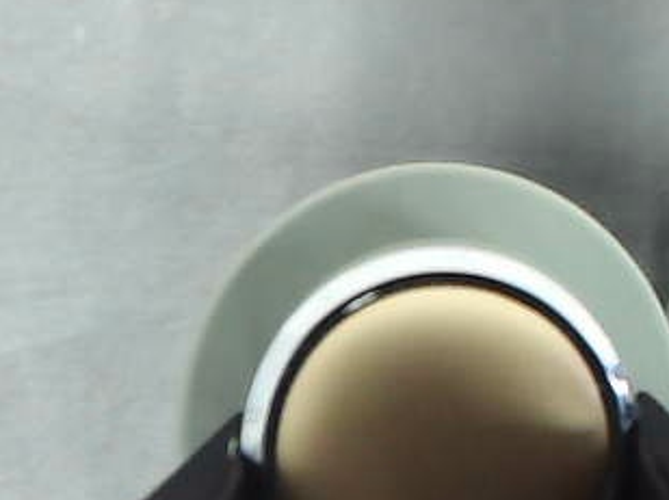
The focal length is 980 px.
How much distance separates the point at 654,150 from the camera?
0.393m

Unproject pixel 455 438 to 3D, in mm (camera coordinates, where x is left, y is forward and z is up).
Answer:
(-13, 106, -20)

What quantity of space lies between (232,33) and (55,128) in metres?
0.084

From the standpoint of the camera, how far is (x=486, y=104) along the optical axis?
0.406 m

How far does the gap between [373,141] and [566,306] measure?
12.12 inches

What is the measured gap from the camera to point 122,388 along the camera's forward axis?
16.33 inches

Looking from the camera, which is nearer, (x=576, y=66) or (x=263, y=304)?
(x=263, y=304)

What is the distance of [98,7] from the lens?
0.437 meters

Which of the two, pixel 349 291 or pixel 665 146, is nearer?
pixel 349 291

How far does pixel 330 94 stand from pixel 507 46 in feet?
0.256

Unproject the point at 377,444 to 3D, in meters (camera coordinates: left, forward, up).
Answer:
(-0.005, 0.107, -0.021)

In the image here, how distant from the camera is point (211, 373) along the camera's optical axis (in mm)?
132

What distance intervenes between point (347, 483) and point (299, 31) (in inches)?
13.28

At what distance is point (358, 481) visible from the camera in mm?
107

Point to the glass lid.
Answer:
[172, 44]

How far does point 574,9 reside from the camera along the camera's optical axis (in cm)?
40.5

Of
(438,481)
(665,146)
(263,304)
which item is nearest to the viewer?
(438,481)

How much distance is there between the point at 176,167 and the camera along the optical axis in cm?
42.3
